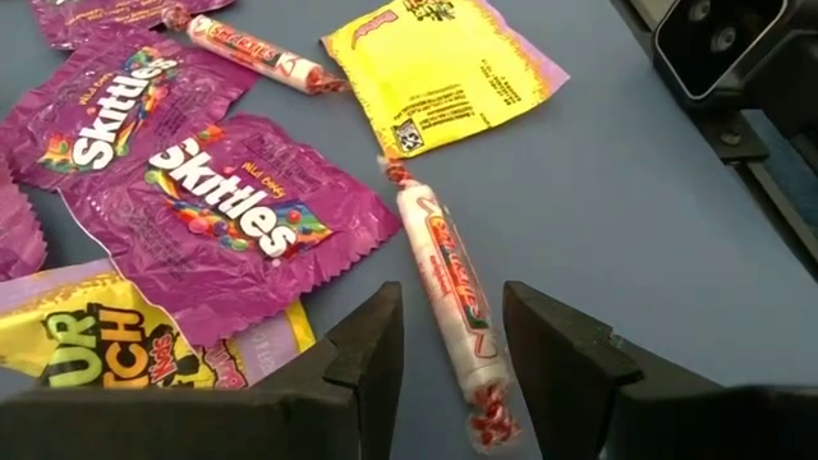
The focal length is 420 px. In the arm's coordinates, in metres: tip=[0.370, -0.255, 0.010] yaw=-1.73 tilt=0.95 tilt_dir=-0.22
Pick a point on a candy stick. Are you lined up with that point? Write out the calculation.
Candy stick: at (450, 281)
Going straight down, the gripper lands at: (449, 308)
Error right in the picture ≈ 0.001 m
Error up in the picture ≈ 0.008 m
Picture right, in the arm's axes = (cos(yaw), sin(yaw)) = (cos(-1.73), sin(-1.73)) = (-0.159, -0.987)
Picture up, in the arm's axes = (-sin(yaw), cos(yaw)) = (0.987, -0.159)
Move = error right × picture right + error up × picture up = 0.001 × (-0.159, -0.987) + 0.008 × (0.987, -0.159) = (0.008, -0.002) m
New position = tip + move = (0.370, -0.255) + (0.008, -0.002) = (0.378, -0.257) m
Distance to move = √(0.008² + (-0.002)²) = 0.008 m
Lined up (within 0.02 m)? 0.008 < 0.02, so yes
